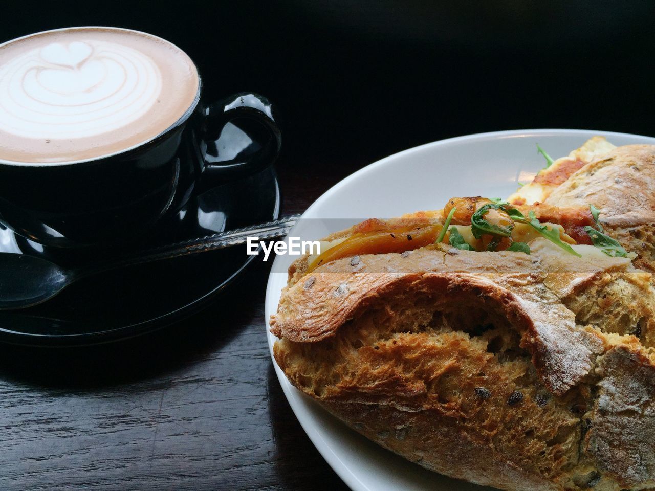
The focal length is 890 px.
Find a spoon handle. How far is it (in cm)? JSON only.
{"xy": [203, 244], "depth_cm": 36.2}
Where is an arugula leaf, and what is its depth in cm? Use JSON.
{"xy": [548, 233], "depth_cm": 31.3}
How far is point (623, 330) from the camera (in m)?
0.300
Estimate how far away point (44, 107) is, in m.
0.350
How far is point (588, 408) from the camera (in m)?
0.290
